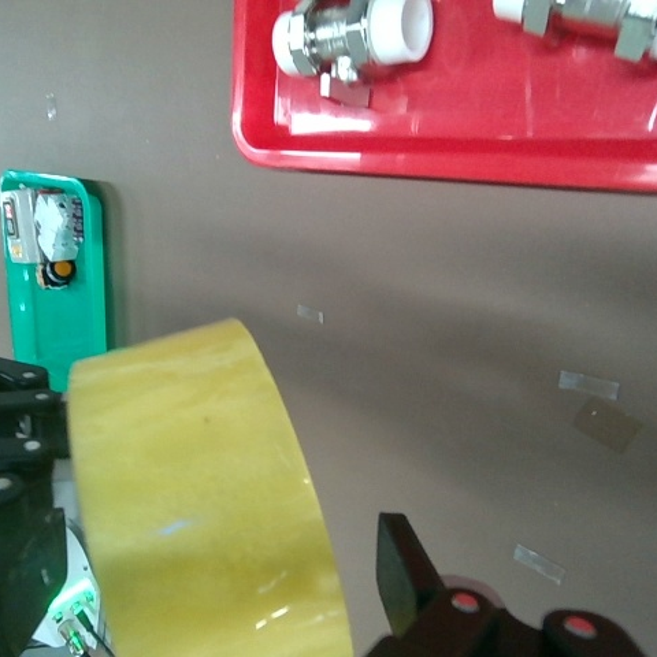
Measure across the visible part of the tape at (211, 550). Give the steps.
True span ~ 5.9 cm
Edge pixels: (88, 542), (310, 483)
Apparent span = sqrt((310 - 88)**2 + (542 - 483)**2) = 230 px
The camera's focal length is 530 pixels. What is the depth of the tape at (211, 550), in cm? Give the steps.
Depth = focal length * true span / apparent span = 530 * 5.9 / 230 = 13.6 cm
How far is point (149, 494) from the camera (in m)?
0.14
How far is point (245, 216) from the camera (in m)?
0.48
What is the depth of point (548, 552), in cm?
34.5
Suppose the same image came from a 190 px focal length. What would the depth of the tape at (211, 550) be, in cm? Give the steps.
Depth = focal length * true span / apparent span = 190 * 5.9 / 230 = 4.9 cm
